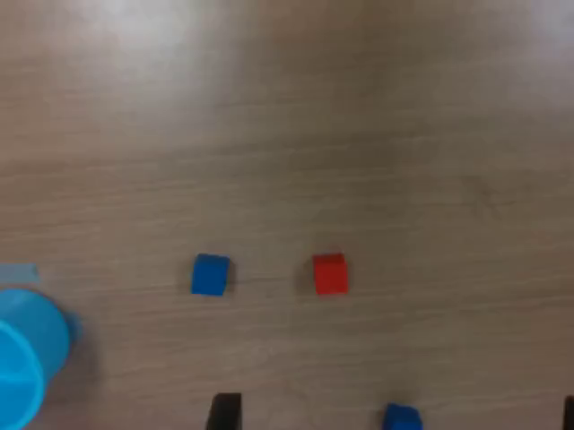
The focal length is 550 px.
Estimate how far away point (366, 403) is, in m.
0.48
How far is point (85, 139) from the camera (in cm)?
43.1
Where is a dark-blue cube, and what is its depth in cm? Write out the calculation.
Pixel: (210, 268)
Opposite edges: (208, 295), (212, 256)
Size in the image = sqrt((212 - 208)**2 + (295 - 256)**2) = 39 px
Physical size ~ 3.2 cm
Depth = focal length * physical size / size in the image = 550 * 3.2 / 39 = 45.1 cm
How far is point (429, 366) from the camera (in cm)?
47.0
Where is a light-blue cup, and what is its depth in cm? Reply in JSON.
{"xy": [34, 331], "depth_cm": 40.1}
